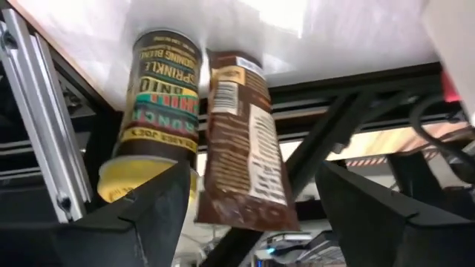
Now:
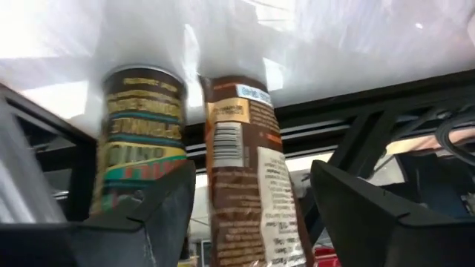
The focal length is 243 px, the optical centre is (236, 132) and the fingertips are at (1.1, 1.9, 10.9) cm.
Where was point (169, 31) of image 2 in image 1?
[190, 5]
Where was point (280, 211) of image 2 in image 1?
[265, 158]
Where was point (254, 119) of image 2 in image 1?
[249, 84]
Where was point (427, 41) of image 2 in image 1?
[394, 34]
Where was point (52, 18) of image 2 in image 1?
out of view
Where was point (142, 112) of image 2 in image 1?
[167, 60]
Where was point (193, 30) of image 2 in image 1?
[208, 7]
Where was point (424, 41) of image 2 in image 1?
[392, 33]
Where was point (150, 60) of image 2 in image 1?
[174, 27]
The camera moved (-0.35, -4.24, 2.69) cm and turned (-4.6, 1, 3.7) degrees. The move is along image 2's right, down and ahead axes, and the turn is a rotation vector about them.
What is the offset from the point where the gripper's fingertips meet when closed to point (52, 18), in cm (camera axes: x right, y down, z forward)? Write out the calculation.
In image 1: out of view, so can't triangulate
Estimated depth ≈ 10.6 cm
Right of the camera = (x - centre x) × depth / focal length = (52 - 236) × 10.6 / 243 = -8.0 cm
Down from the camera = (y - centre y) × depth / focal length = (18 - 132) × 10.6 / 243 = -5.0 cm
Offset = (right, down, depth) - fingertips = (-8.0, -5.0, 10.6) - (1.1, 1.9, 10.9) = (-9.1, -6.9, -0.3) cm
Would the fingertips close on that exact spot? no
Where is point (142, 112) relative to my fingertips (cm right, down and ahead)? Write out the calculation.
In image 1: (167, 60)
Lens distortion: small
Corrected for the turn = (167, 60) rotated by (4.6, -1, -3.7) degrees = (155, 43)
Disparity in y = 43 - 112 = -69 px
Pixels from centre = 43 - 132 = -89 px
Depth = (focal length × move down - pixels from centre × move ahead) / disparity = (243 × (-4.24) - (-89) × 2.69) / (-69) = (-1030.32 - (-239.41)) / (-69) = -790.91 / (-69) = 11.5 cm
Right of the camera = (x - centre x) × depth / focal length = (142 - 236) × 11.5 / 243 = -4.4 cm
Down from the camera = (y - centre y) × depth / focal length = (112 - 132) × 11.5 / 243 = -0.9 cm
Offset = (right, down, depth) - fingertips = (-4.4, -0.9, 11.5) - (1.1, 1.9, 10.9) = (-5.5, -2.8, 0.6) cm
Would the fingertips close on that exact spot? no
